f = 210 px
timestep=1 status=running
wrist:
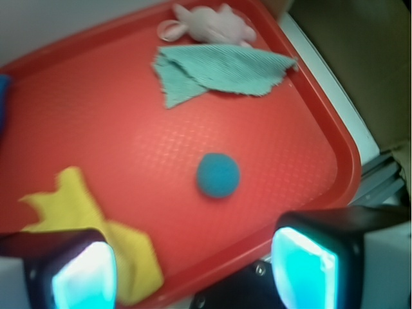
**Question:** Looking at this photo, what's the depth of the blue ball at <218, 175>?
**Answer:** 0.182 m

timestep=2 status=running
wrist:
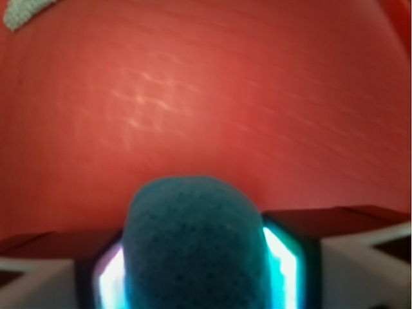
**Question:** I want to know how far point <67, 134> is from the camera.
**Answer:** 0.068 m

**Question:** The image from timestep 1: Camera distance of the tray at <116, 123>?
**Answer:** 0.223 m

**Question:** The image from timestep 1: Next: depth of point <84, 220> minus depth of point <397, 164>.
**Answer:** -0.048 m

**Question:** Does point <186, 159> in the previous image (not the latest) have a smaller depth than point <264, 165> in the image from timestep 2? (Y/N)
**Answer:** N

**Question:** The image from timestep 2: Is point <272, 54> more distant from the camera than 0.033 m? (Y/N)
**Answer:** Y

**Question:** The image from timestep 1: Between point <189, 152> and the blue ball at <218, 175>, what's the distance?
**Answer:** 0.052 m

